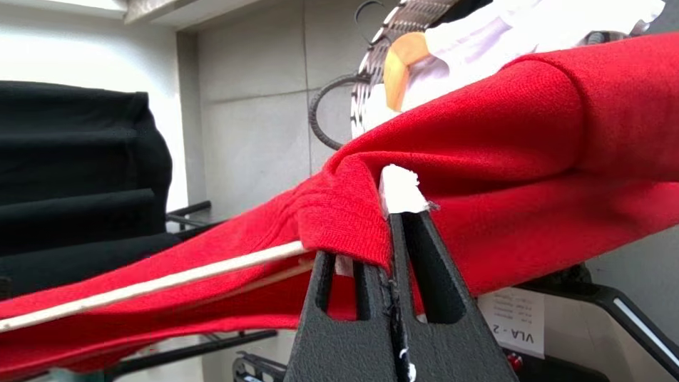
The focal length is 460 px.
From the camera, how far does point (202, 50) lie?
5.513 feet

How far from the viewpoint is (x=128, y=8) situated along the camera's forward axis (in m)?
1.401

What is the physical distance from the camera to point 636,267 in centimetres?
76.4

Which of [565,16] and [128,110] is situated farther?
[128,110]

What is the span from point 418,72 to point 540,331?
0.402m

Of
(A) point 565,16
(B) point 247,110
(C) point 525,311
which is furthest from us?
(B) point 247,110

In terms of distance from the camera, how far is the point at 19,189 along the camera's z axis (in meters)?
0.690

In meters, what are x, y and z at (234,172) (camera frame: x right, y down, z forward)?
(-0.372, -0.065, 1.626)

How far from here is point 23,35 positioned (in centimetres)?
132.5

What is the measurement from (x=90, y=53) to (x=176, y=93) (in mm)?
299

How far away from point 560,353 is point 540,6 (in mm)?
448

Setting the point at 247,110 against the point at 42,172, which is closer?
the point at 42,172

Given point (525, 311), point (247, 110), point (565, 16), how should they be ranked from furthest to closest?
point (247, 110), point (525, 311), point (565, 16)

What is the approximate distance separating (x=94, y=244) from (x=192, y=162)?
1036 mm

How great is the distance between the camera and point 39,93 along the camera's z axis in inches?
29.44

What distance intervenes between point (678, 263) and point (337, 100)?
33.36 inches

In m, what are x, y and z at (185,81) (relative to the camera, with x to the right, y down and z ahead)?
(-0.562, -0.400, 1.678)

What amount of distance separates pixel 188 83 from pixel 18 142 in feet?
3.451

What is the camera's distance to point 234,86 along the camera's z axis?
1568 millimetres

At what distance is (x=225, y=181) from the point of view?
1.674 metres

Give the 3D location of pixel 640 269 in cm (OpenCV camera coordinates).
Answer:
(50.1, 13.0, 76.1)

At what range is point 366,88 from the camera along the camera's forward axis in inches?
28.69
